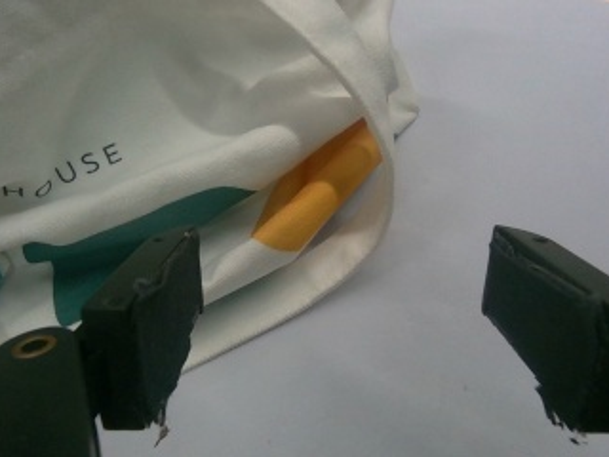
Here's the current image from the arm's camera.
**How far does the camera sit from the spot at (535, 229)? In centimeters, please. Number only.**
19.0

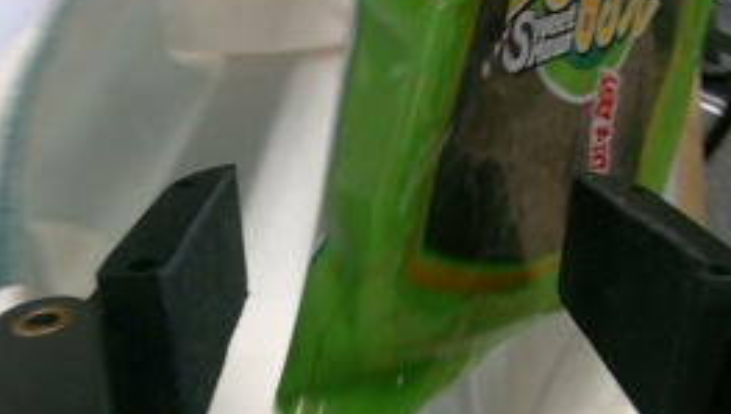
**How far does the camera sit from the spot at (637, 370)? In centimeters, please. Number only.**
8.5

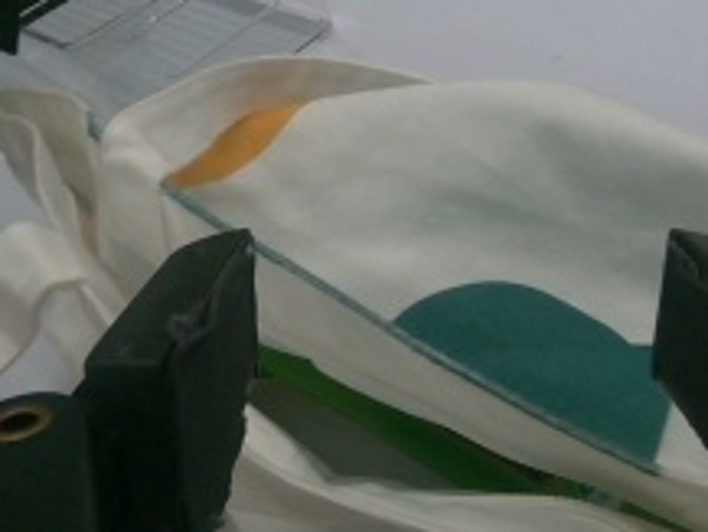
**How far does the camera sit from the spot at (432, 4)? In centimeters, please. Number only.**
42.8

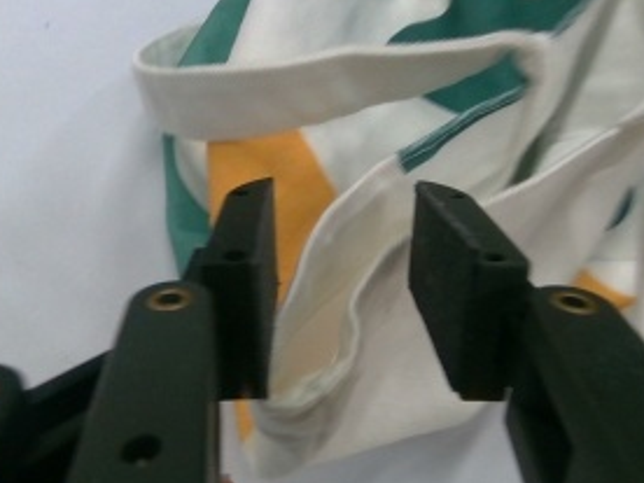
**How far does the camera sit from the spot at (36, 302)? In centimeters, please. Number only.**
18.6

